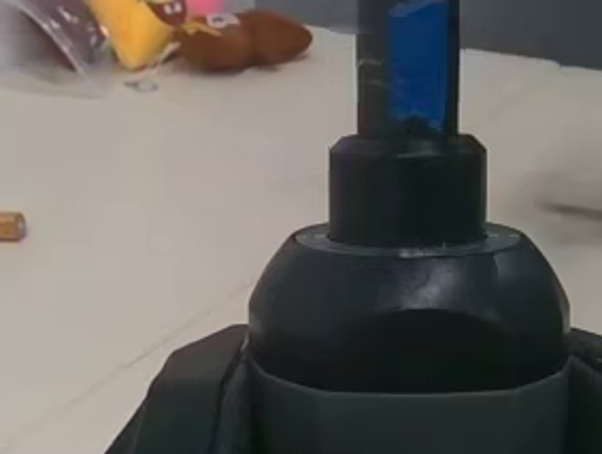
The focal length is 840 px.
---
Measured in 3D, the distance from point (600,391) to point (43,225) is 40.5 centimetres.
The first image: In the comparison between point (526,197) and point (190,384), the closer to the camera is point (190,384).
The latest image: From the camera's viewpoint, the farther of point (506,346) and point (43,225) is point (43,225).
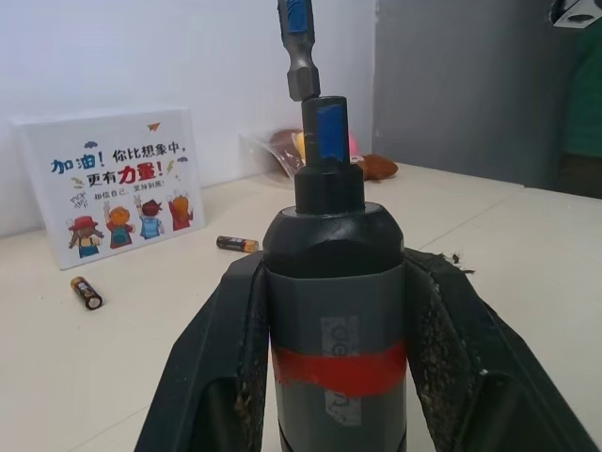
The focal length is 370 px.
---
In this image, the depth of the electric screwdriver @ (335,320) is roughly 7.8 centimetres.
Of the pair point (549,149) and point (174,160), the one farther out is point (549,149).
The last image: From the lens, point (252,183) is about 67.2 centimetres away.
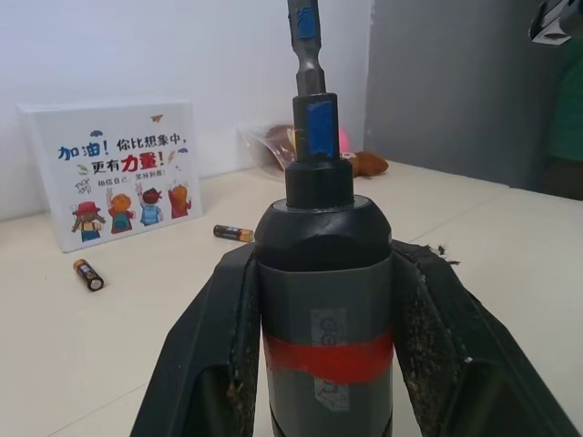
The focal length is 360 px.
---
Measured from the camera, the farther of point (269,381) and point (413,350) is point (269,381).
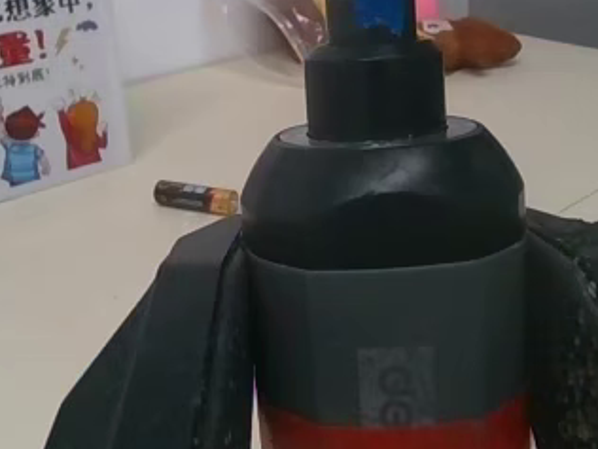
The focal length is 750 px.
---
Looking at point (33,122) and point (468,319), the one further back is point (33,122).
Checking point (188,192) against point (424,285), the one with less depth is point (424,285).
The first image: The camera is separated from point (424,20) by 8.1 centimetres.
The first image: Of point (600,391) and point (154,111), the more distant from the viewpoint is point (154,111).
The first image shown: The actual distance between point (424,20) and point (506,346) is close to 3.2 centimetres.
